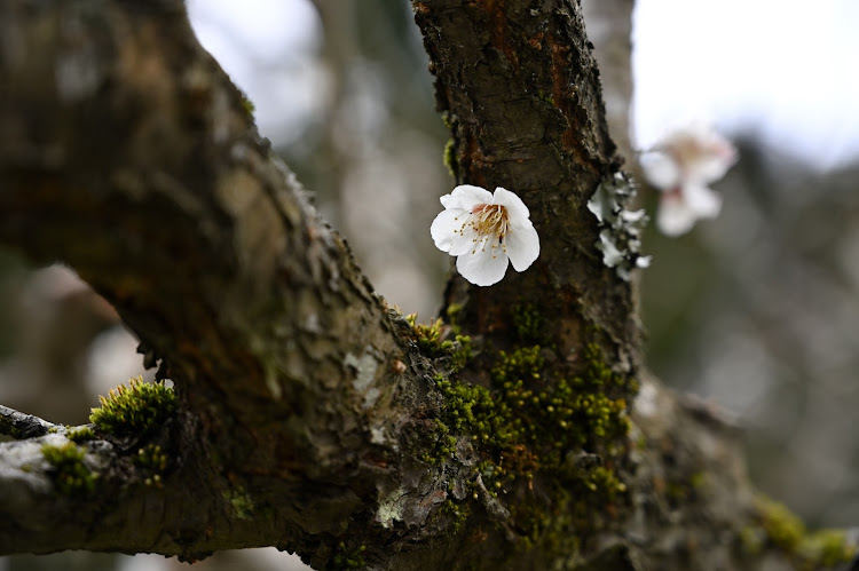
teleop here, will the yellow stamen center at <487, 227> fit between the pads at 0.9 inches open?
Yep.
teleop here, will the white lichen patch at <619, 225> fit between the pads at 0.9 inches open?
Yep.
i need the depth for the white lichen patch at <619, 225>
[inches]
The depth is 7.7 inches.
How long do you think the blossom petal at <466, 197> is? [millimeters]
That's around 11 millimeters.
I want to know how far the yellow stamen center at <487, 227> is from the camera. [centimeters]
19.1 centimeters or so.
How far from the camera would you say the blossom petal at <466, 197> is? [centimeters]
It's 18.6 centimeters away.
